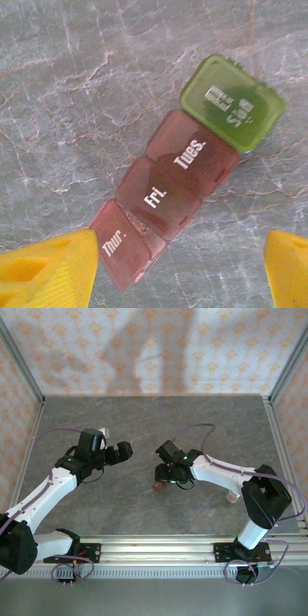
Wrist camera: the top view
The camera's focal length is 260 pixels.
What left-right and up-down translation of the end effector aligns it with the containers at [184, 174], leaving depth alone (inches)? Right: 0.1 inches, up: 0.2 inches
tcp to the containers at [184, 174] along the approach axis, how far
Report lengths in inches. Around 1.4 inches
